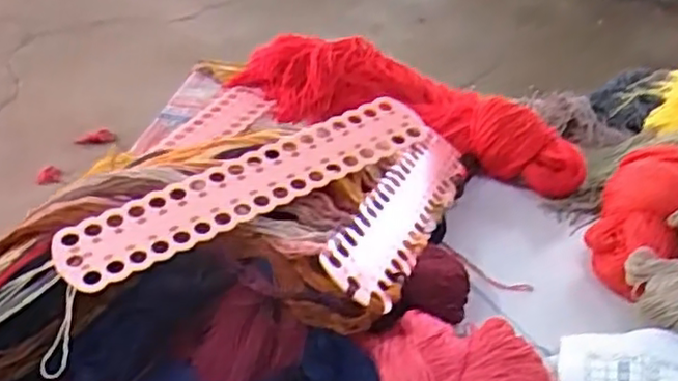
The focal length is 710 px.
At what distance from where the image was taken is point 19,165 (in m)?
1.784

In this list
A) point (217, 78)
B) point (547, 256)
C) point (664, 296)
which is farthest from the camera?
point (217, 78)

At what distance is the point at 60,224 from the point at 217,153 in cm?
12.7

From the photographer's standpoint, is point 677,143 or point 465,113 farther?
point 465,113

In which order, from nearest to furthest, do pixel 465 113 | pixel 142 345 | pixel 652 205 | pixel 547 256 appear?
1. pixel 142 345
2. pixel 652 205
3. pixel 547 256
4. pixel 465 113

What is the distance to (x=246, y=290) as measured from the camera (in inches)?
18.75

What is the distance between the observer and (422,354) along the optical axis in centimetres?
45.4

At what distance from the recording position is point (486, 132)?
67.1 cm

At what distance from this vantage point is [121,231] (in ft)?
1.594

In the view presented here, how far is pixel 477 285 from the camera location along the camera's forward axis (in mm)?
568

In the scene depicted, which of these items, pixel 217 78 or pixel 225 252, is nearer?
pixel 225 252

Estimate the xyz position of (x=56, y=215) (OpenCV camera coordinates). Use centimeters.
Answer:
(-19.8, 1.8, 50.1)

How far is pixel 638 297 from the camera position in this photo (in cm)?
53.2

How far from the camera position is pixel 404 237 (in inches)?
21.16

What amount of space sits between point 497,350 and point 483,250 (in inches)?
6.72

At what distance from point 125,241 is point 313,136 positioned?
16.8 centimetres

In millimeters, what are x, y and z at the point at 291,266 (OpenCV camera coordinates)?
(-32, 52, 484)

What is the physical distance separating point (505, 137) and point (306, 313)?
0.294m

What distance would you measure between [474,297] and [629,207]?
14.8cm

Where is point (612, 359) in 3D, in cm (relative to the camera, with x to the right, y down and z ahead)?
(18.4, 11.4, 48.2)

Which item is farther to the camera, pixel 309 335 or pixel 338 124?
pixel 338 124

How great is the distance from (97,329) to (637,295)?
0.383m

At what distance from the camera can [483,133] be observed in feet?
2.212
